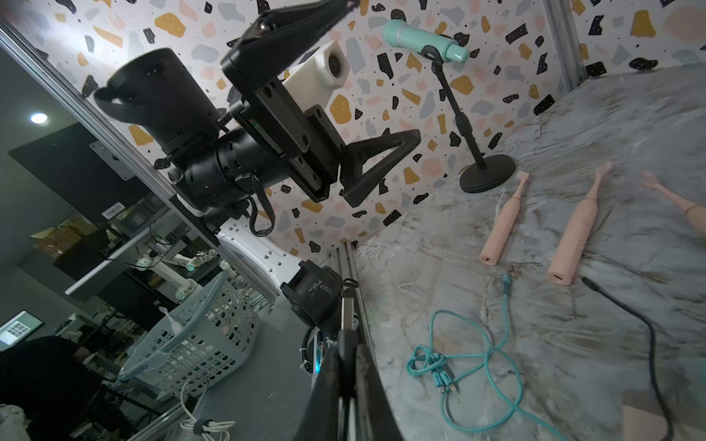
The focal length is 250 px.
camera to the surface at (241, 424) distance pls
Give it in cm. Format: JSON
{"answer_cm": 47.0}
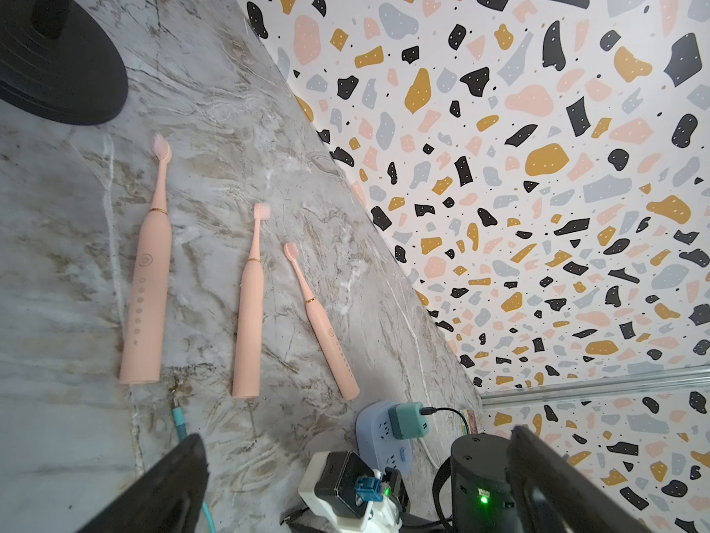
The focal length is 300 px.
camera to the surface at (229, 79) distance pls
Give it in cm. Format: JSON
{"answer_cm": 41.5}
